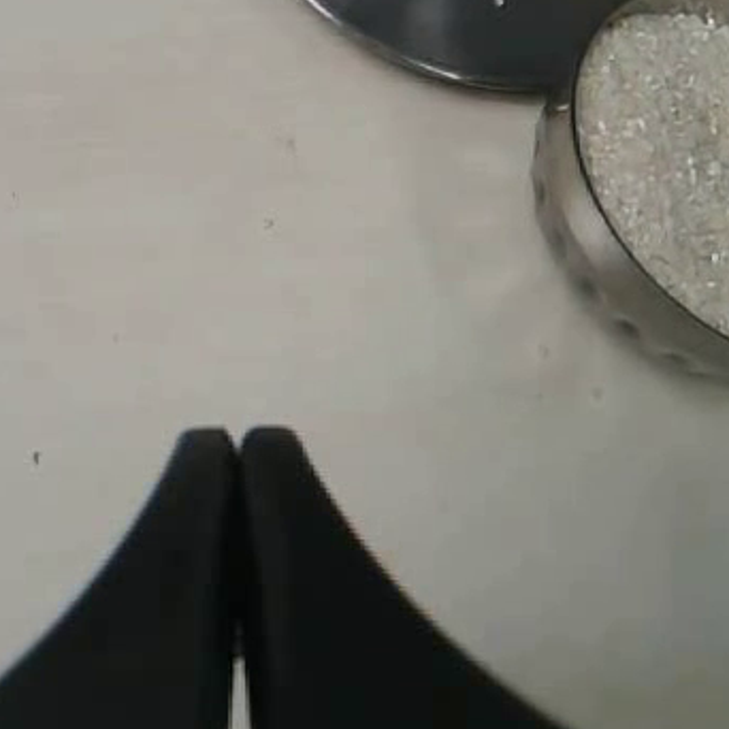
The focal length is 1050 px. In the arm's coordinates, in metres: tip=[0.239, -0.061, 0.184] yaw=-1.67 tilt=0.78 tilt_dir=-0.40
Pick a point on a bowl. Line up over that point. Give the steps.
Bowl: at (608, 276)
Where the gripper would land: (35, 588)
Error right in the image ≈ 0.160 m
Error up in the image ≈ 0.090 m
Image right, in the arm's axes = (cos(yaw), sin(yaw)) = (cos(-1.67), sin(-1.67)) = (-0.099, -0.995)
Image up, in the arm's axes = (-sin(yaw), cos(yaw)) = (0.995, -0.099)
Move = error right × image right + error up × image up = 0.160 × (-0.099, -0.995) + 0.090 × (0.995, -0.099) = (0.074, -0.168) m
New position = tip + move = (0.239, -0.061) + (0.074, -0.168) = (0.313, -0.229) m
Distance to move = √(0.074² + (-0.168)²) = 0.184 m
Lined up before the move (within 0.02 m)? 0.184 ≥ 0.02, so no
